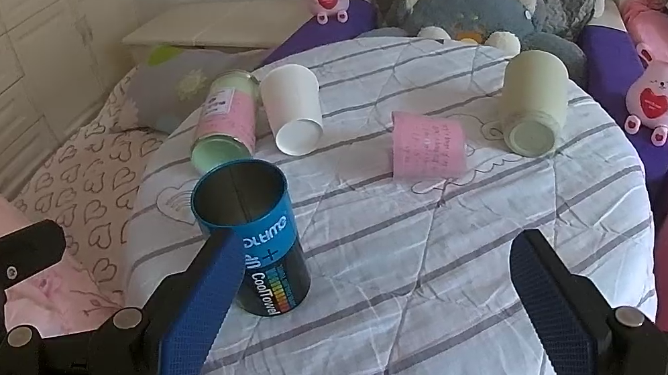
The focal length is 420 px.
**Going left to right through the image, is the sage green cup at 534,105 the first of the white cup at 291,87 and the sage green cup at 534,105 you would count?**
No

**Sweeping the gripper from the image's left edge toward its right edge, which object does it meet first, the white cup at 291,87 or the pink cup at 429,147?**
The white cup

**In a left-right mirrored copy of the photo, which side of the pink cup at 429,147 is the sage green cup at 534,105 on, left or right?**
Left

